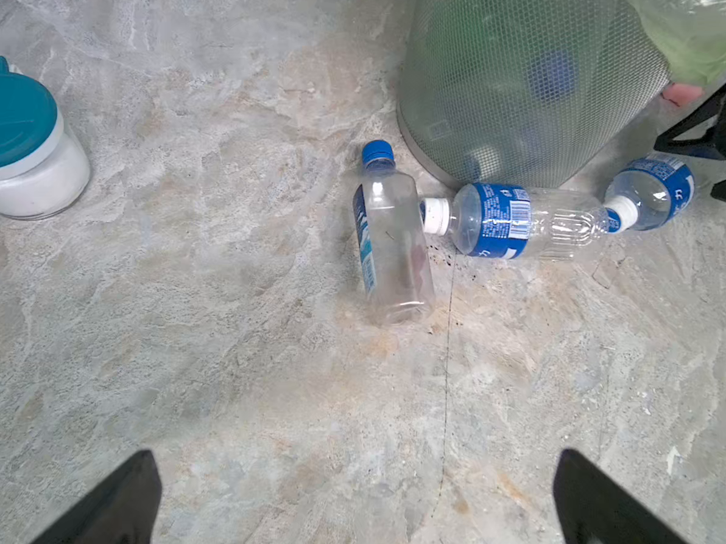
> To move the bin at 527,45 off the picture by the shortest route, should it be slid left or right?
right
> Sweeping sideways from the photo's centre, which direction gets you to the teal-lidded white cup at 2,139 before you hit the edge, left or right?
left
